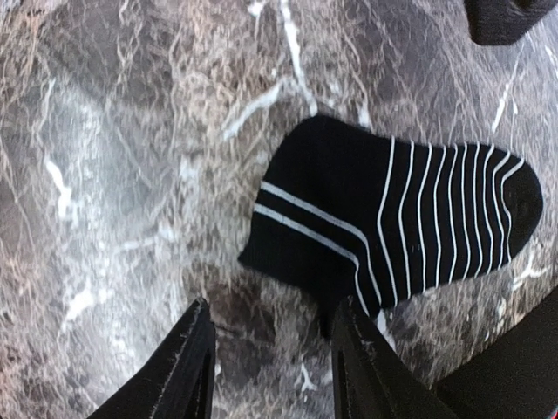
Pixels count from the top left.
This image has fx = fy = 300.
[INFO] pixel (332, 259) distance from lens: 126mm
[INFO] pixel (370, 85) ↔ pixel (332, 259) distance: 84mm
[INFO] pixel (371, 175) camera distance: 128mm
[INFO] pixel (370, 85) range from camera: 130mm
[INFO] dist pixel (392, 194) to pixel (39, 61): 175mm
[INFO] pixel (39, 61) depth estimate: 96mm
[INFO] range pixel (394, 133) to pixel (371, 175): 27mm
[INFO] pixel (309, 262) observed depth: 124mm
